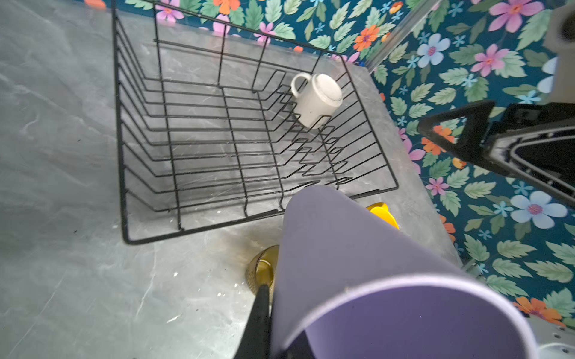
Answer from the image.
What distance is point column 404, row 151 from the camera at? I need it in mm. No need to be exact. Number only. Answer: 684
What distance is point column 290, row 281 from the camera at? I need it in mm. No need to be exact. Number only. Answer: 77
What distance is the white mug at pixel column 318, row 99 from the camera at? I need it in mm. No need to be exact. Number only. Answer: 413
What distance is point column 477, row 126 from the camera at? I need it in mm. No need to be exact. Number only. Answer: 223
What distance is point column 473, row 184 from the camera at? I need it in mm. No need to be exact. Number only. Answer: 607
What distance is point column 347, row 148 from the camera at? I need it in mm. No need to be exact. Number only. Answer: 555
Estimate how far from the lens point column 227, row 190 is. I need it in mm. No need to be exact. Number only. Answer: 365
